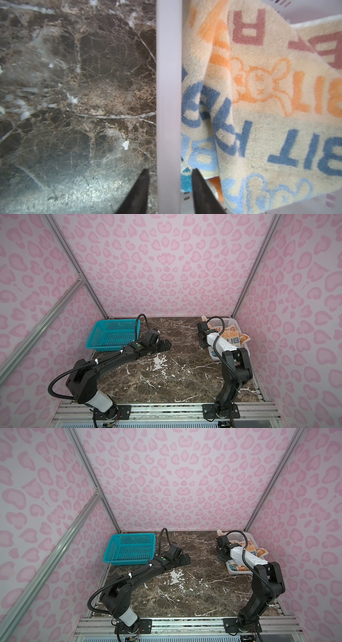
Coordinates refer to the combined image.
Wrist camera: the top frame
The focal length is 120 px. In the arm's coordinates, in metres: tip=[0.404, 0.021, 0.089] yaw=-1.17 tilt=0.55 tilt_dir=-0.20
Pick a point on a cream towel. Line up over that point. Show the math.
Cream towel: at (259, 114)
Where the gripper would land: (150, 144)
Offset right in the image ≈ 0.106 m
Offset up in the image ≈ 0.042 m
Image right, in the arm's axes = (cos(yaw), sin(yaw)) = (cos(-1.17), sin(-1.17)) = (0.390, -0.921)
Image up, in the arm's axes = (-sin(yaw), cos(yaw)) = (0.921, 0.390)
Move = offset right × image right + offset up × image up = 0.106 × (0.390, -0.921) + 0.042 × (0.921, 0.390) = (0.080, -0.081) m
New position = tip + move = (0.404, 0.021) + (0.080, -0.081) = (0.484, -0.060) m
Length of the move = √(0.080² + (-0.081)²) = 0.114 m
Lined up already (within 0.02 m)? 0.114 ≥ 0.02, so no
